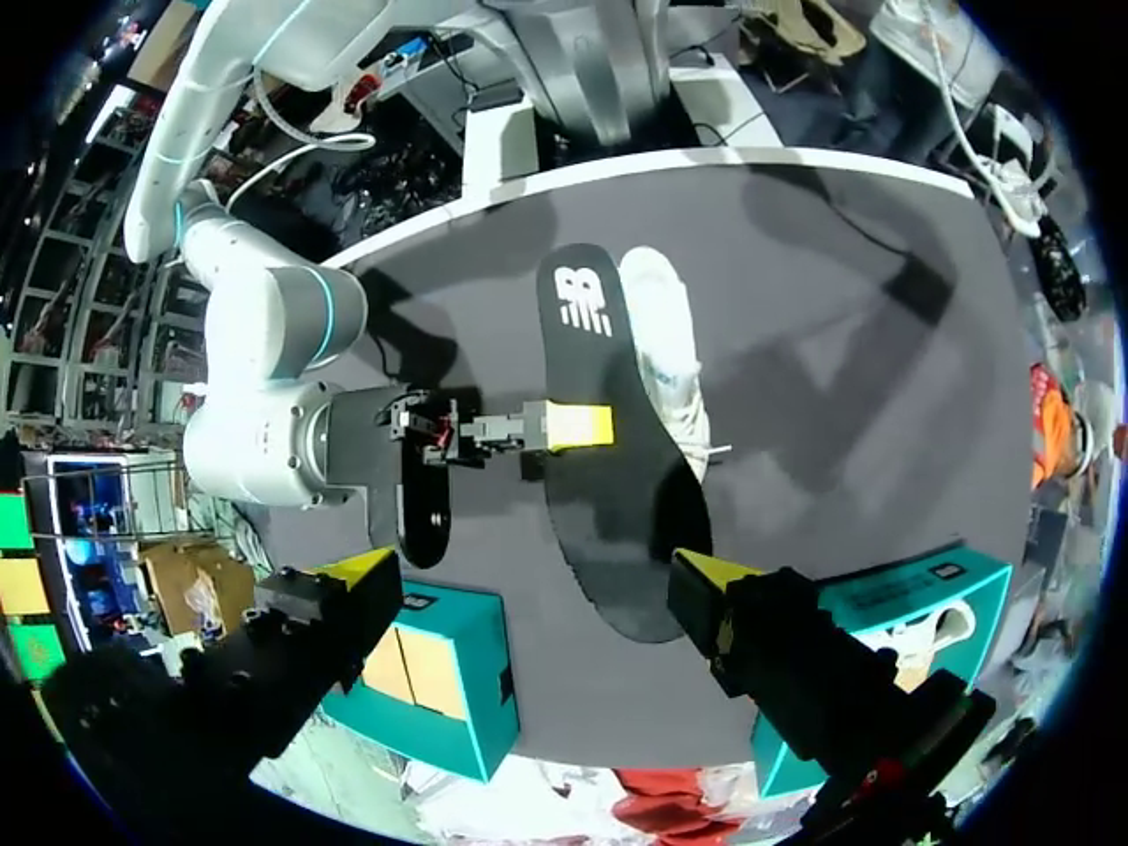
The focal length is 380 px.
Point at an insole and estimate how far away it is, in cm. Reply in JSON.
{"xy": [624, 501], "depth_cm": 20.3}
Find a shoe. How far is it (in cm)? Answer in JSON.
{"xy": [656, 295], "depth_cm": 36.8}
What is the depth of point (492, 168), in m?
0.810
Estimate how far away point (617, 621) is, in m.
0.189
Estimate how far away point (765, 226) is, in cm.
40.9
